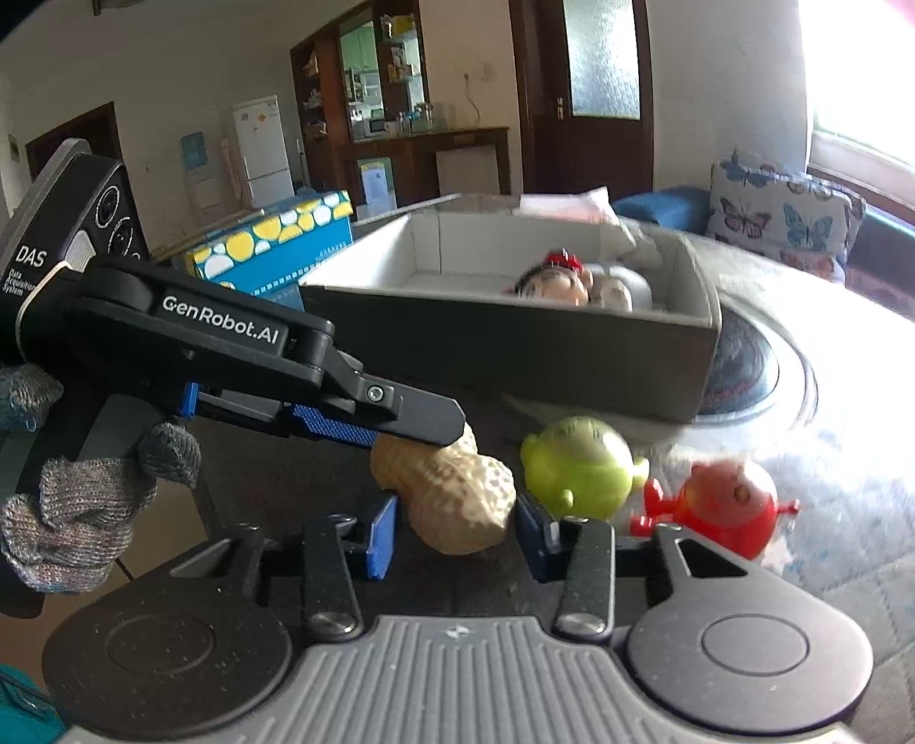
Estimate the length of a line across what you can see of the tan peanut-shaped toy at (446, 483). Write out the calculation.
True size ≈ 3.3 cm
Opposite edges: (405, 515), (483, 455)
Size in pixels = sqrt((483 - 405)^2 + (515 - 455)^2) = 98 px
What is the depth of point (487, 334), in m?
0.255
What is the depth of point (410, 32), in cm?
235.1
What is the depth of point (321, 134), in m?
3.686
